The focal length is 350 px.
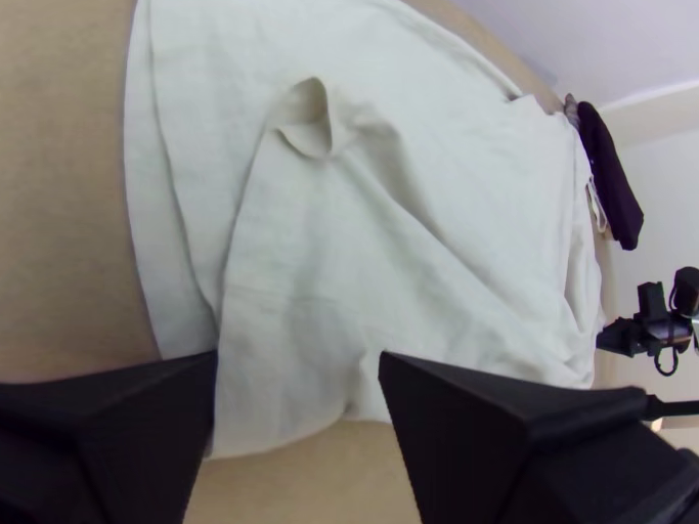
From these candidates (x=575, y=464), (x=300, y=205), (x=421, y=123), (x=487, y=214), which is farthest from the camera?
(x=487, y=214)

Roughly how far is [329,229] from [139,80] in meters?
0.094

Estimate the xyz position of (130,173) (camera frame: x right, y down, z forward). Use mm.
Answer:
(-71, -30, 98)

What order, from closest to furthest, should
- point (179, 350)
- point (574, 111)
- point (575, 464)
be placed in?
point (575, 464) < point (179, 350) < point (574, 111)

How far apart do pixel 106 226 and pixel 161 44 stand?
7.9cm

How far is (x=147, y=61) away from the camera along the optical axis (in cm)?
10.4

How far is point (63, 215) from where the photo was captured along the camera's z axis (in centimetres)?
8.2

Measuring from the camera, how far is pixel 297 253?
125mm

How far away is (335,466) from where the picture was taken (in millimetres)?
135

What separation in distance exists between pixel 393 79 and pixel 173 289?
177 millimetres

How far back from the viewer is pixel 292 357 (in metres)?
0.120

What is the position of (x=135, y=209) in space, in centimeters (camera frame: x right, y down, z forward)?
(-6.9, -1.8, 9.8)

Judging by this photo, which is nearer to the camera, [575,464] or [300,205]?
[575,464]

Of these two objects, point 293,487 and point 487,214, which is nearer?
point 293,487

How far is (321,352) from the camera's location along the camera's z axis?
4.93 inches

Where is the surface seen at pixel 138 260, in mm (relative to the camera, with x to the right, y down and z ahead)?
(-66, -1, 97)

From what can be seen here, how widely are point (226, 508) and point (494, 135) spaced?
0.318m

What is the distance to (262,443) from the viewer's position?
0.114 m

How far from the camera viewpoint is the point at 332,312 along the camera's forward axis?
0.129 m

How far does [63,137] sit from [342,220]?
0.356 ft

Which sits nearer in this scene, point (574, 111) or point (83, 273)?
point (83, 273)

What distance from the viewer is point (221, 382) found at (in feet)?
0.353

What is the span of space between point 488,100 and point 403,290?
241mm
